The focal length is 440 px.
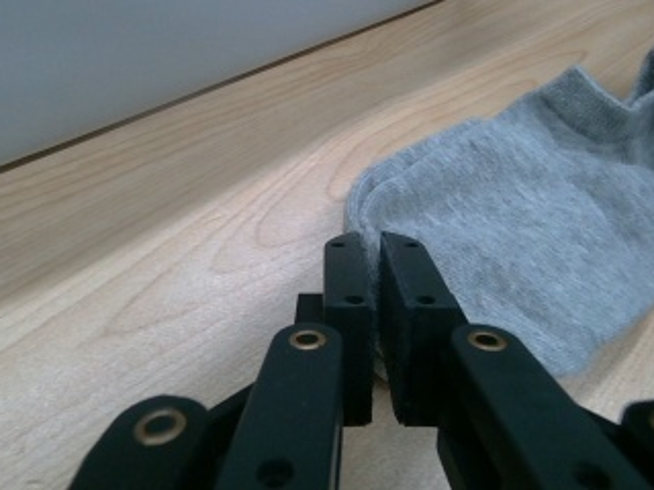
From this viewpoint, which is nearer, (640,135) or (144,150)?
(144,150)

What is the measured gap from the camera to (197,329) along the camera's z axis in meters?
0.112

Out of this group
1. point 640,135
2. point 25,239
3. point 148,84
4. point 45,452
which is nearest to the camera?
point 45,452

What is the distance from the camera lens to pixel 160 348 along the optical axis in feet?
0.355

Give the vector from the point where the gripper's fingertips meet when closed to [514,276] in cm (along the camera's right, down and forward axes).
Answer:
(4.2, 0.2, 1.0)

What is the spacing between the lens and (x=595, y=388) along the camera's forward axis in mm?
111

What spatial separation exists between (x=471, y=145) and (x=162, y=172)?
0.100 metres

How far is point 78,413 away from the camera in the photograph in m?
0.097

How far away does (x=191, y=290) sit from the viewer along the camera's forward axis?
118 millimetres

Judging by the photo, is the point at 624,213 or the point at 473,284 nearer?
the point at 473,284

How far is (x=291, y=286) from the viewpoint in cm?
12.3

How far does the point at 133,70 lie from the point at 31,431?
0.335 feet

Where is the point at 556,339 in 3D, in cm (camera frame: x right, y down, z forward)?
(5.9, 2.4, 11.3)

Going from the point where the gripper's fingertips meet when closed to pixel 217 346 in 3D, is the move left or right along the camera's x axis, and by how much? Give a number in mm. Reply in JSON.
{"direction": "left", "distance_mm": 38}

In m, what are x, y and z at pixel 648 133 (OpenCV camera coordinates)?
(0.120, -0.042, 0.164)

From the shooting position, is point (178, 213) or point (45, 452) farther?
point (178, 213)

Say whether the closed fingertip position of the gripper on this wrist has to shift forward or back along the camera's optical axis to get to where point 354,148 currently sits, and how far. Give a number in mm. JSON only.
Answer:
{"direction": "forward", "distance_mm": 46}

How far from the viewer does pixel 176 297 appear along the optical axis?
11.6 centimetres

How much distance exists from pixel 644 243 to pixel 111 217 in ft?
0.550

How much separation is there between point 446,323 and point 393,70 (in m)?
0.149

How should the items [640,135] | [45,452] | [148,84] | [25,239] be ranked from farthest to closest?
[640,135] > [148,84] > [25,239] > [45,452]

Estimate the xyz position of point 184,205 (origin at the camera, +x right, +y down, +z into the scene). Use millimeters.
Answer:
(-43, -12, 133)

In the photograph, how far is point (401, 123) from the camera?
0.171m

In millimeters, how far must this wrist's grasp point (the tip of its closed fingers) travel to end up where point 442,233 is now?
31

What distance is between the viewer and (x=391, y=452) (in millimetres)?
102

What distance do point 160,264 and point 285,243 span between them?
35mm

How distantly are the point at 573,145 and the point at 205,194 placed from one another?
0.136 metres
